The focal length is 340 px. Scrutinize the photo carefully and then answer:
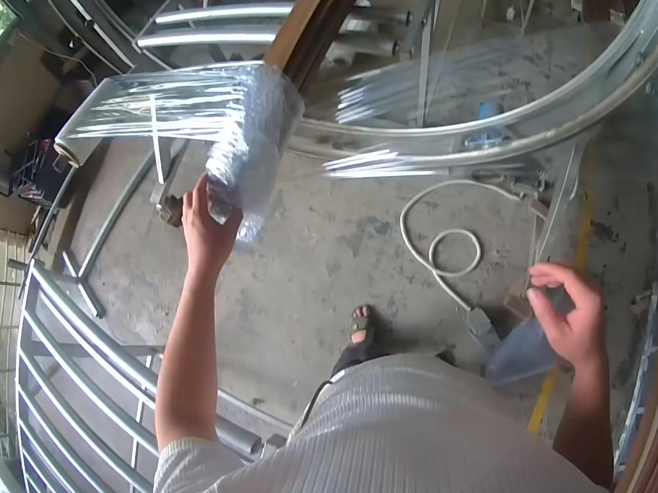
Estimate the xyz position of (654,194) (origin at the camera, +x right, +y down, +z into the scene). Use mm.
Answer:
(1740, -242, 1159)

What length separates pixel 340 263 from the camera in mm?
1547

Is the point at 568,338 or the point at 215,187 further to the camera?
the point at 215,187

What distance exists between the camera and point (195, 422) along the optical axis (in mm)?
351

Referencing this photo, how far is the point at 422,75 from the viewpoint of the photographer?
1025mm

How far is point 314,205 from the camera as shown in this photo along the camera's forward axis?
63.91 inches

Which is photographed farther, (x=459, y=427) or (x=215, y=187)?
(x=215, y=187)

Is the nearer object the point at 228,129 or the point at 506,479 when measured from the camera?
the point at 506,479

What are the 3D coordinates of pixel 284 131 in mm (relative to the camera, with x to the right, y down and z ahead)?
(-83, -202, 572)

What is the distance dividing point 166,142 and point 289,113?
131.8 cm

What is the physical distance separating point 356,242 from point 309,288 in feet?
1.00

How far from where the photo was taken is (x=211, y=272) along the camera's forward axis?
0.46 metres

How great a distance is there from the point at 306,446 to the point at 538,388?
1.46 meters

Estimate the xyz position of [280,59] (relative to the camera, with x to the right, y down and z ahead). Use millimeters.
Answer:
(-96, -333, 537)

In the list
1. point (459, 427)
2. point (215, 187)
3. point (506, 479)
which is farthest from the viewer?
point (215, 187)

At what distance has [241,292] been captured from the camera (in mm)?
1628

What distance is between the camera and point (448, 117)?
5.164 ft

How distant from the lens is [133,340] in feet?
5.86

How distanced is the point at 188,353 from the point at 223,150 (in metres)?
0.32

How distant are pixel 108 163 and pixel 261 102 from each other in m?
2.23

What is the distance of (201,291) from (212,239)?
80mm

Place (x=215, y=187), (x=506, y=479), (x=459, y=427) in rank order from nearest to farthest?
(x=506, y=479)
(x=459, y=427)
(x=215, y=187)

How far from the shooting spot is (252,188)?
542 millimetres
